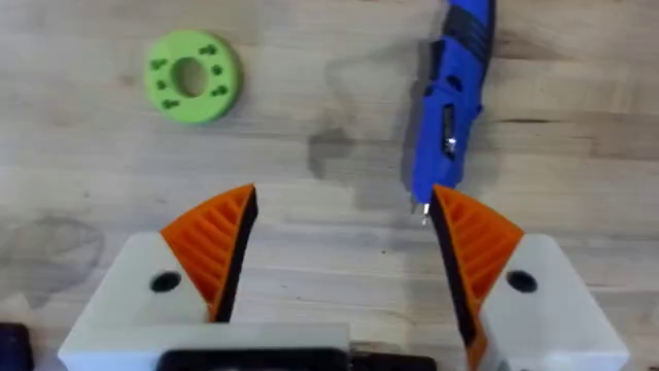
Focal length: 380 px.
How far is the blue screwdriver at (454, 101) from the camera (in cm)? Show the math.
Real span ≈ 5.4 cm
Edges: (424, 96), (480, 106)
Span in the image = √((480 − 424)² + (106 − 96)²) = 57 px
Depth = focal length × real span ÷ span in the image = 380 × 5.4 ÷ 57 = 36.0 cm
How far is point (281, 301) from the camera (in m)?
0.444
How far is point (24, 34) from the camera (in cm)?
39.6
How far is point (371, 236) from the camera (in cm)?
42.2
